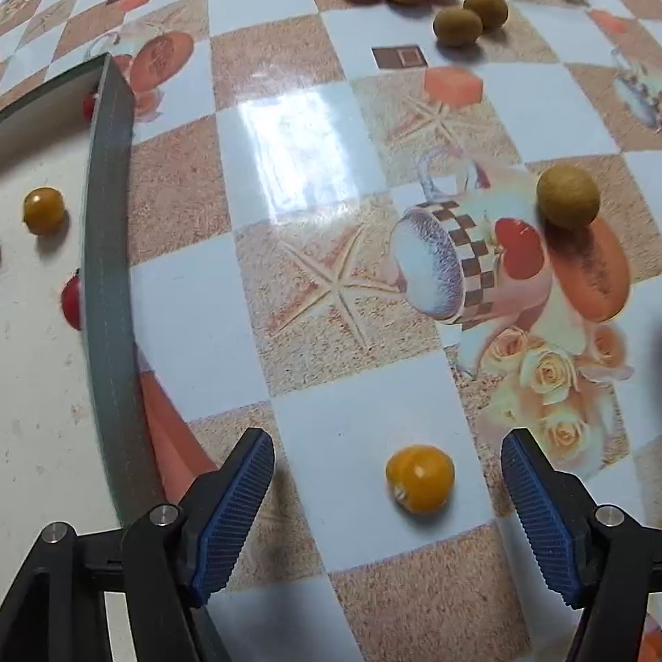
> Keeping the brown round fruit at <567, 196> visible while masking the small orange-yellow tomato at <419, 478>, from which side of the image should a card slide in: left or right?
Left
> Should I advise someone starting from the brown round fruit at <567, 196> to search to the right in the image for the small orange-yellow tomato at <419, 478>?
No
